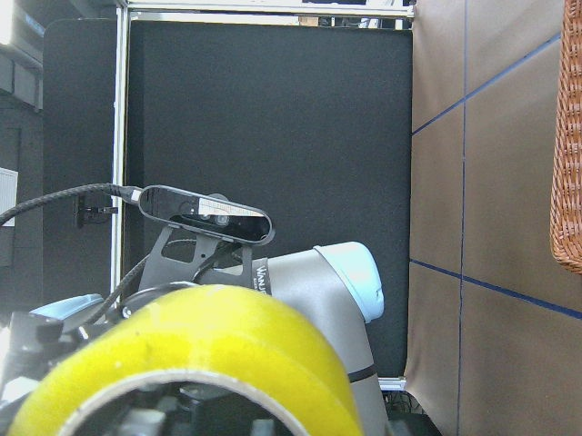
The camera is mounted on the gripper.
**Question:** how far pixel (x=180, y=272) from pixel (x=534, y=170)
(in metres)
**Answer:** 0.61m

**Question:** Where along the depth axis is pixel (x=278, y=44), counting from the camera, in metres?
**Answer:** 1.34m

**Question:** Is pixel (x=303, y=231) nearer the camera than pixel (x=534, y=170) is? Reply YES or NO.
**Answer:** NO

